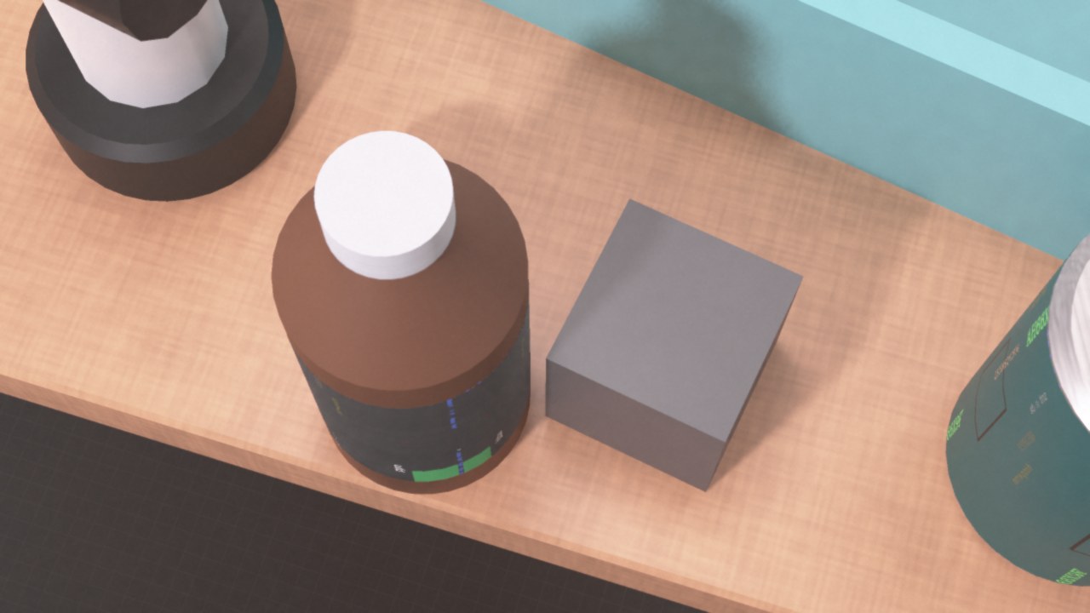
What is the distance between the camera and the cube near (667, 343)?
0.428m
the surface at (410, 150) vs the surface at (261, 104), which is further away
The surface at (261, 104)
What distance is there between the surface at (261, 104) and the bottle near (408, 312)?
0.141m
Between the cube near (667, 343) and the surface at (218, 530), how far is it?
1.058m
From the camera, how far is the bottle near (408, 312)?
0.362m
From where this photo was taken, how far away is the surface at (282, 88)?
0.490m
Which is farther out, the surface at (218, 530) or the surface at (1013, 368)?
The surface at (218, 530)
